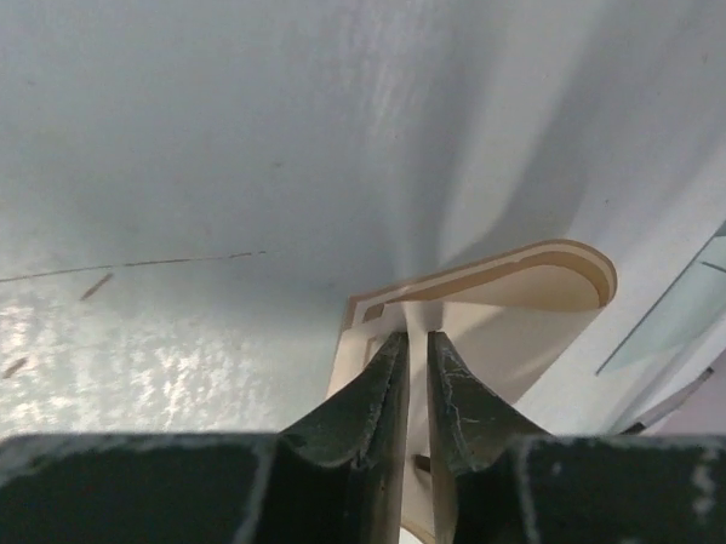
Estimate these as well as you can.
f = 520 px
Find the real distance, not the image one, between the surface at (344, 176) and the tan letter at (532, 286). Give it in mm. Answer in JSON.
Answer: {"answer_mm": 94}
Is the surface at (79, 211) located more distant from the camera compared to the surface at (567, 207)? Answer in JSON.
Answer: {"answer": false}
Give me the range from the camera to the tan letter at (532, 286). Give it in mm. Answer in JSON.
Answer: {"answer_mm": 170}
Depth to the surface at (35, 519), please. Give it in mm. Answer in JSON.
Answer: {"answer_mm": 33}
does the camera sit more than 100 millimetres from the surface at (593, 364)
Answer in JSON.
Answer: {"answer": true}
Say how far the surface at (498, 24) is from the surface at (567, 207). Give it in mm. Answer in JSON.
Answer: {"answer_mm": 77}
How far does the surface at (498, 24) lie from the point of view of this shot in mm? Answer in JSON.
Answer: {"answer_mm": 97}
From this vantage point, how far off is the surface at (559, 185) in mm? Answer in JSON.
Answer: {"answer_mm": 147}
